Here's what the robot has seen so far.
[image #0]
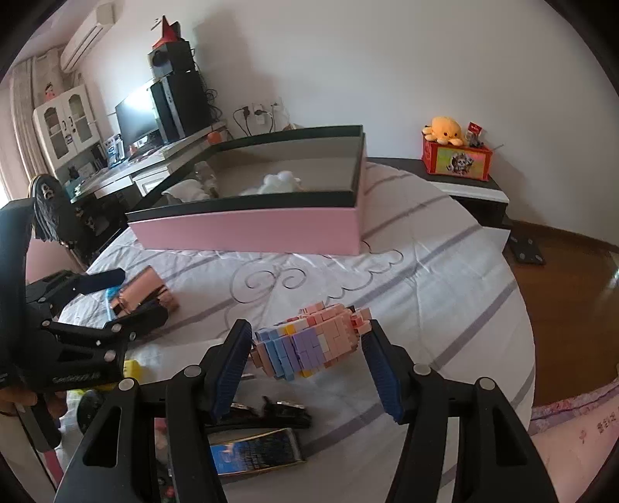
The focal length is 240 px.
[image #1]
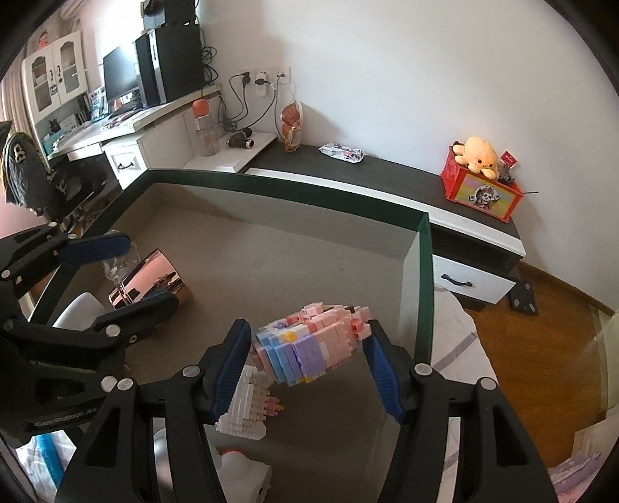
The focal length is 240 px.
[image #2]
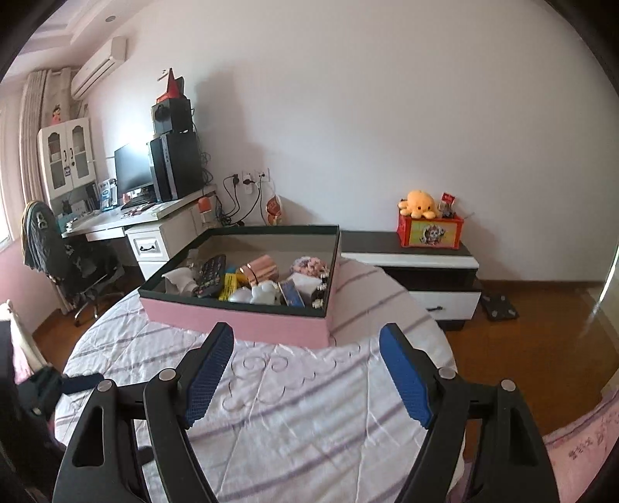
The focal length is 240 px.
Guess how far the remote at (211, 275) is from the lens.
The camera sees the remote at (211, 275) at a depth of 14.2 inches.
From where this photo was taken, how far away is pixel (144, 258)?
From the lens, pixel (144, 258) is about 42.4 inches away.
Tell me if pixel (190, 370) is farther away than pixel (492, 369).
no
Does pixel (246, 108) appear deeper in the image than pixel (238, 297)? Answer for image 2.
yes
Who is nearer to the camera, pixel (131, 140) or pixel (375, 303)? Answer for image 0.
Of the two, pixel (131, 140) and pixel (375, 303), the one nearest the camera is pixel (375, 303).
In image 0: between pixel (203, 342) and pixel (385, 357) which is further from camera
Of pixel (203, 342) and pixel (385, 357), the one with the larger depth is pixel (203, 342).
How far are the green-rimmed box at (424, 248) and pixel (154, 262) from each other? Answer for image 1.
The direct distance between the green-rimmed box at (424, 248) and pixel (154, 262) works out to 7.3 inches.
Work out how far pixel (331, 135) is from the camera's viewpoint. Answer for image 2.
In camera coordinates, pixel (331, 135) has a depth of 44.4 inches.
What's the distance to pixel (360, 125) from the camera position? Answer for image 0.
From the lens, pixel (360, 125) is about 12.4 inches away.
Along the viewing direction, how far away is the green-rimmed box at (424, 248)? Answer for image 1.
The depth of the green-rimmed box at (424, 248) is 5.8 inches.
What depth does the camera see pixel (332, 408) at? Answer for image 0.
Pixel (332, 408) has a depth from the camera of 4.4 inches.
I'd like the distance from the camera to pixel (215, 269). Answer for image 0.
From where the picture was taken, pixel (215, 269) is about 8.5 inches away.
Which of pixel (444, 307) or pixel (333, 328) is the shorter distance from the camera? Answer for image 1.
Of pixel (444, 307) and pixel (333, 328), the one in front from the camera's view is pixel (333, 328).
